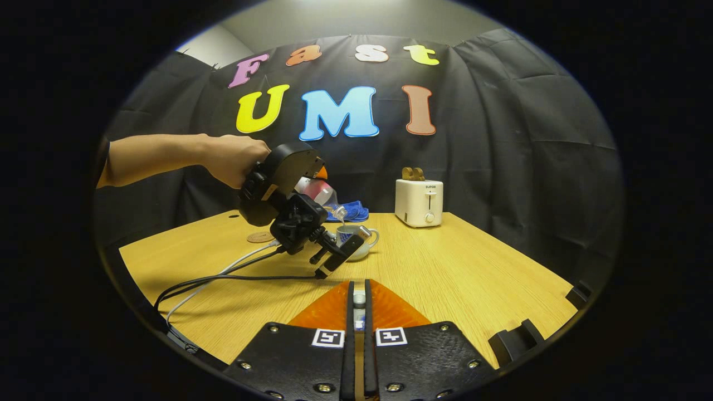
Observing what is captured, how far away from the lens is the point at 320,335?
6.3 centimetres

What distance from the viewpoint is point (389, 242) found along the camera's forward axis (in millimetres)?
445

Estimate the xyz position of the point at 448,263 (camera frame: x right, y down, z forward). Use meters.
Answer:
(0.184, 0.135, 0.313)

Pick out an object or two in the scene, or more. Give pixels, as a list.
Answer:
- lid (359,299)

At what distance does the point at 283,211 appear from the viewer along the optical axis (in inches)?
8.47

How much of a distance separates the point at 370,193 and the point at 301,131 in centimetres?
44.6

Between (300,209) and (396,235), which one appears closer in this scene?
(300,209)

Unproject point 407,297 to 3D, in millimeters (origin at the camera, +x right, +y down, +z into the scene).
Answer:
(74, 156, 226)

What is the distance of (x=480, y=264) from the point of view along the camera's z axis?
0.929 ft

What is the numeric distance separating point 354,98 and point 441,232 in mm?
722

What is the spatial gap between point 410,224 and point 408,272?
279mm

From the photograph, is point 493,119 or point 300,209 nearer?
point 300,209

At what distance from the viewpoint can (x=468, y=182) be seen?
0.703 m

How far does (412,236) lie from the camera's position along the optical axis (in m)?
0.478

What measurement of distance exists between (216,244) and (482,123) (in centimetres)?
116.1

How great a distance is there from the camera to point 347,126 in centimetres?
71.1

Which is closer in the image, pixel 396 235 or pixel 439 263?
pixel 439 263

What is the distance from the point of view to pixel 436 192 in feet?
1.698
